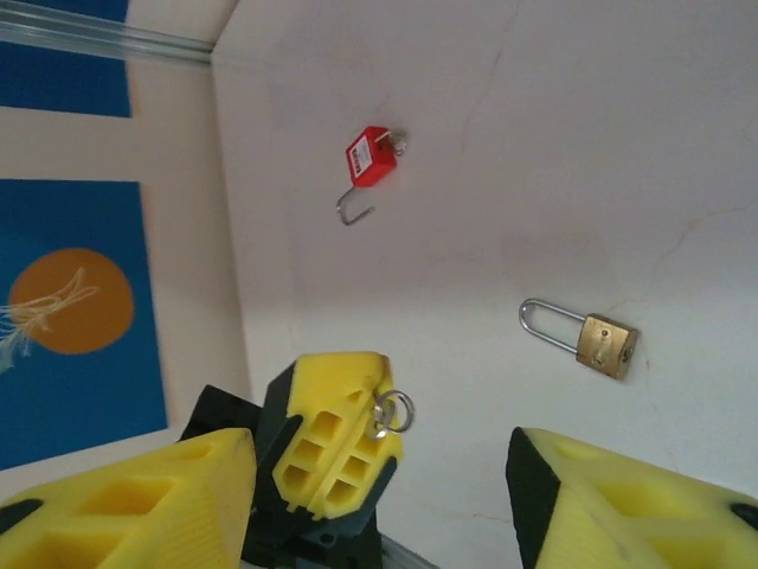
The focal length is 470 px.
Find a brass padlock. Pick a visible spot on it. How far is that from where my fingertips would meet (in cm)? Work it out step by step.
Where the fingertips would meet: pixel (383, 451), depth ≈ 9.4 cm
Brass padlock: pixel (608, 344), depth ≈ 25.3 cm
Ahead = object depth − fingertip depth = 25.3 − 9.4 = 15.9 cm
Right of the fingertips ≈ 12.5 cm
Down from the fingertips ≈ -0.1 cm
Distance = √(ahead² + right² + down²) = √(15.9² + 12.5² + (-0.1)²) = 20.2 cm
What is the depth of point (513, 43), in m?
0.30
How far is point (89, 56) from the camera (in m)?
0.74
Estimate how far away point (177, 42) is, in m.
0.79
